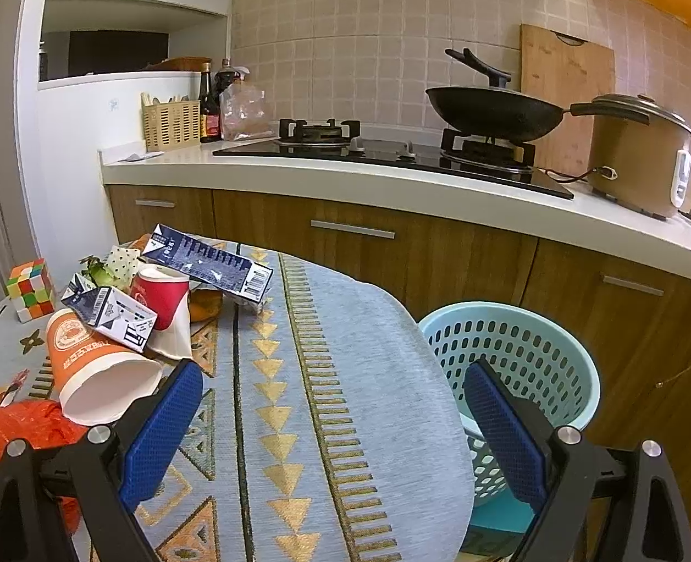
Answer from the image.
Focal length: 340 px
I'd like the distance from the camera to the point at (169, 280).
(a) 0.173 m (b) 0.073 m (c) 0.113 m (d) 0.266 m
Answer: (d) 0.266 m
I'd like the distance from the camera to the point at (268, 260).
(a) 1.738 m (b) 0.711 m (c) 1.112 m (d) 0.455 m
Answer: (d) 0.455 m
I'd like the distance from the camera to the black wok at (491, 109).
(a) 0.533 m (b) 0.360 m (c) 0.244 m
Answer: (a) 0.533 m
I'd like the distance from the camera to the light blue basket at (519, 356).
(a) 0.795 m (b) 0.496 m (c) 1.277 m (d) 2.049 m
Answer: (b) 0.496 m
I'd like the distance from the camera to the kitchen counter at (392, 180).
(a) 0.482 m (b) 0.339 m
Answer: (a) 0.482 m
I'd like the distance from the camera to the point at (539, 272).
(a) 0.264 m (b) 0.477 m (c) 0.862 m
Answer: (b) 0.477 m
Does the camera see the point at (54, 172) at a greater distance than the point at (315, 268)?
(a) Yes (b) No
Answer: (a) Yes
